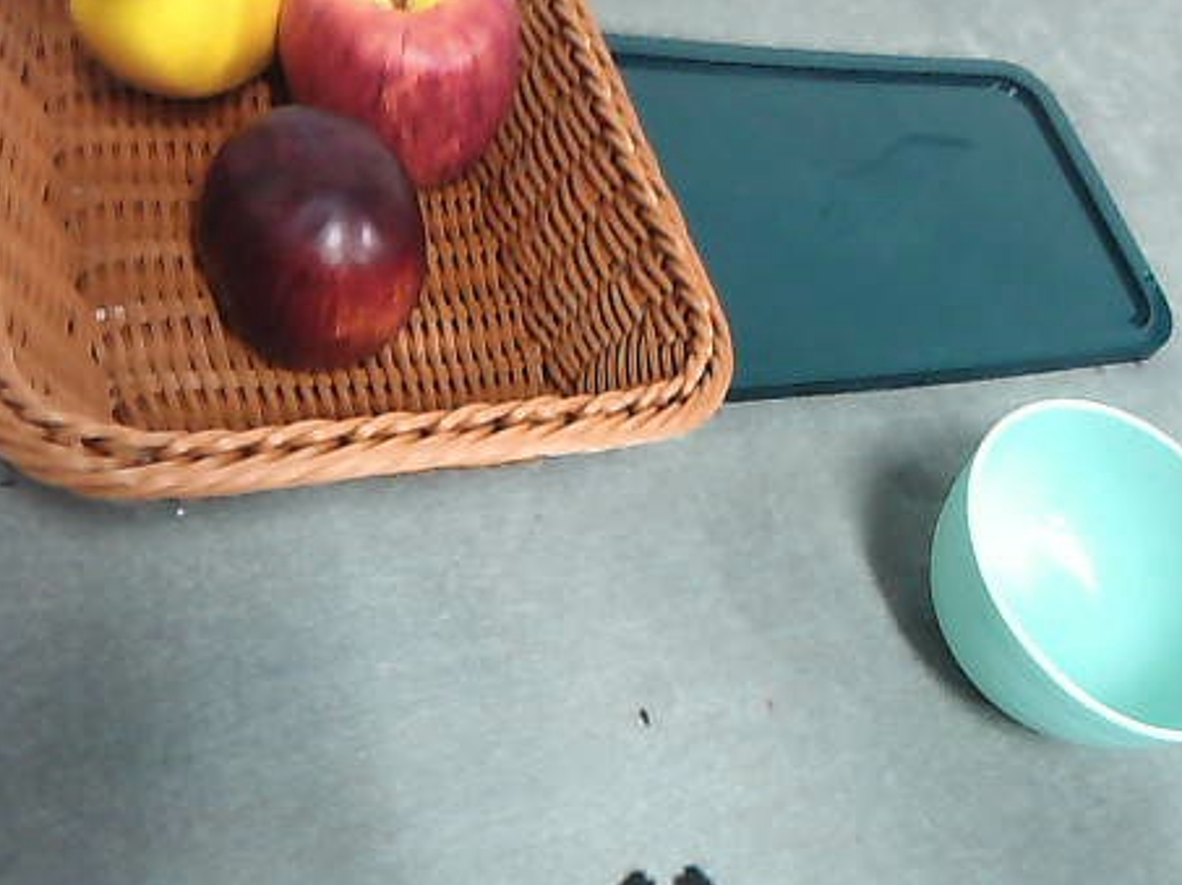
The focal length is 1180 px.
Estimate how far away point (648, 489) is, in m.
0.388
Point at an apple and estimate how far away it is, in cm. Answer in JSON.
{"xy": [418, 63], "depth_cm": 33.0}
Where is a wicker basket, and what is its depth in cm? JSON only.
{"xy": [570, 330], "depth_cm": 37.3}
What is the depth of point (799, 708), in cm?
37.5
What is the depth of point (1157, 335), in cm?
51.8
